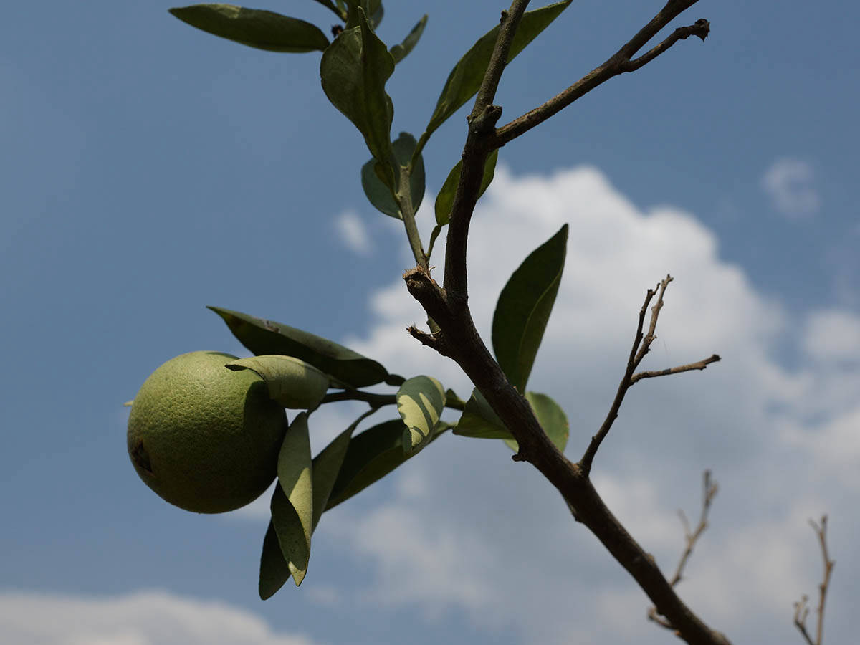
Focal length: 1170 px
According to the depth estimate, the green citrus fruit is 19.0 inches from the camera.
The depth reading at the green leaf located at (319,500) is 19.5 inches.
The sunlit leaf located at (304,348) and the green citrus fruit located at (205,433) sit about 2.5 inches from each other.
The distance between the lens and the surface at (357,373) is 20.9 inches.
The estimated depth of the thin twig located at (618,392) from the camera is 18.4 inches.
